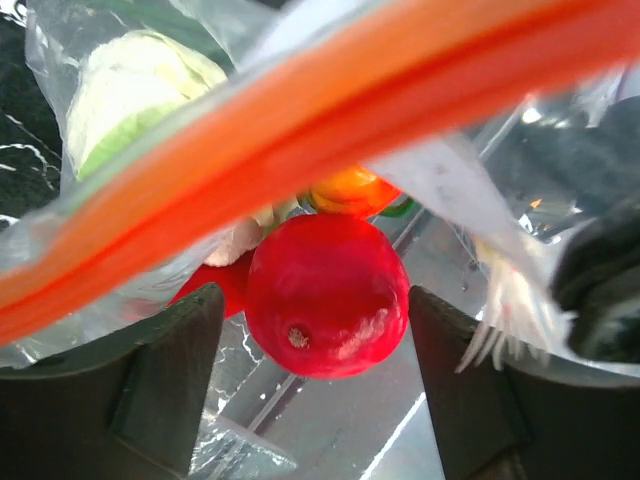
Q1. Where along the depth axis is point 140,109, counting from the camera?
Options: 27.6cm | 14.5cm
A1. 14.5cm

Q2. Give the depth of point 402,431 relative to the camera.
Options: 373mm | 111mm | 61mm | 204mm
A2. 373mm

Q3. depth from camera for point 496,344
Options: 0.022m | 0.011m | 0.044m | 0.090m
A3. 0.090m

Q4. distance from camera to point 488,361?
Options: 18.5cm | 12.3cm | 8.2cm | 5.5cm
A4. 8.2cm

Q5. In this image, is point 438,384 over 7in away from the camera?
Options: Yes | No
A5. No

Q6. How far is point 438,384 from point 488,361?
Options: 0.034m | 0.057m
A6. 0.034m

